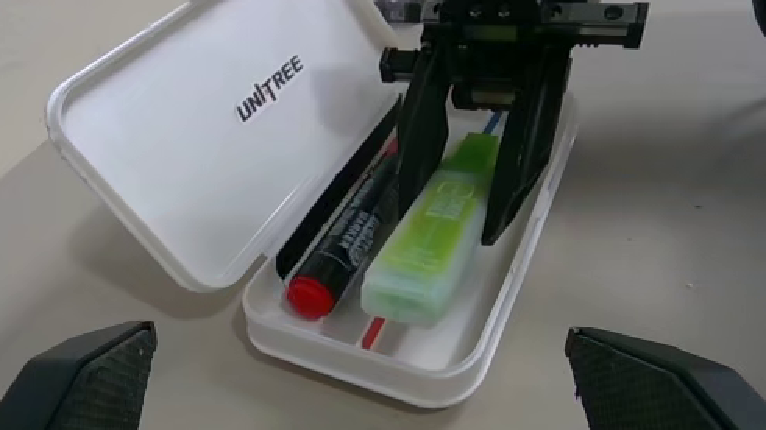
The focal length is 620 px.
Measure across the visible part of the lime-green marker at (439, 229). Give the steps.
Physical size: about 2.7 cm
Edge pixels: (408, 212), (475, 248)
Size in pixels = sqrt((475 - 408)^2 + (248 - 212)^2) = 76 px
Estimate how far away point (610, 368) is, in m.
0.089
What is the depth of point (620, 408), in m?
0.086
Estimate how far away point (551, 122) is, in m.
0.213
